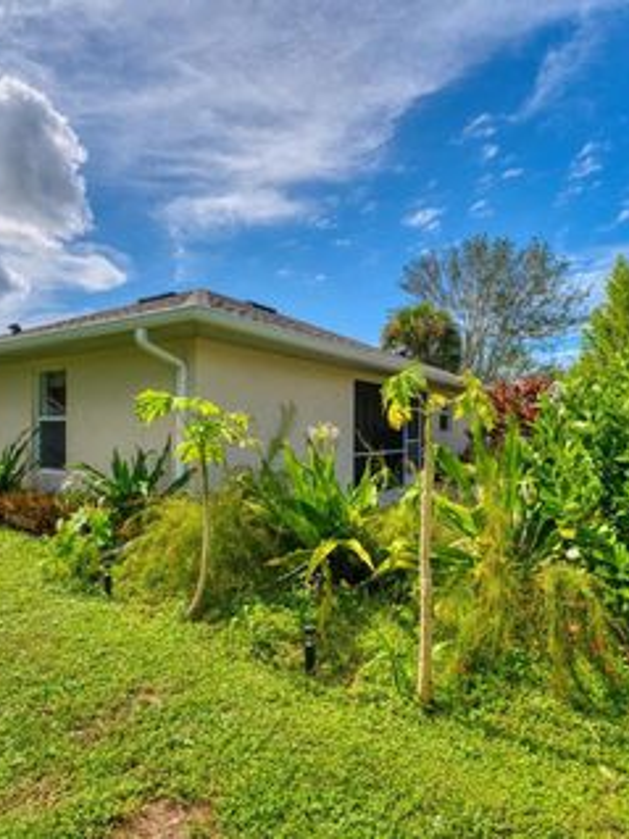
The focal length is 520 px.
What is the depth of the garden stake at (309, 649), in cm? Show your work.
Endpoints: (310, 623), (309, 674)
Physical size ≈ 30.9 cm
Apparent size = sqrt((310 - 309)^2 + (674 - 623)^2) = 51 px
Depth = focal length * physical size / apparent size = 520 * 30.9 / 51 = 315.1 cm
